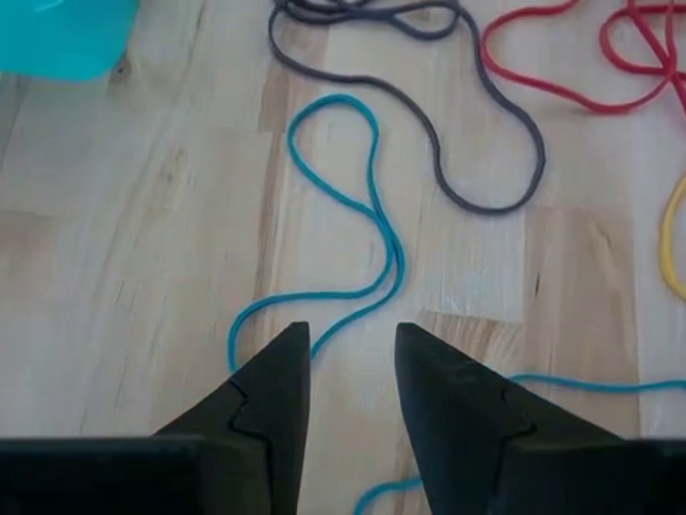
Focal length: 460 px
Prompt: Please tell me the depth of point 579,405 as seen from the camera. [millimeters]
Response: 171

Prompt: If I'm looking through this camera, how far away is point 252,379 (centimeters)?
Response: 7.4

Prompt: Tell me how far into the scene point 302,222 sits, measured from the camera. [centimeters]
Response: 17.8

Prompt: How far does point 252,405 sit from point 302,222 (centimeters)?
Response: 11.9

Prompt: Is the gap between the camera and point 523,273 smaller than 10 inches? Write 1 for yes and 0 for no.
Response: 1

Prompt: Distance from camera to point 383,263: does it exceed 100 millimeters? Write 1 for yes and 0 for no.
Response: 1

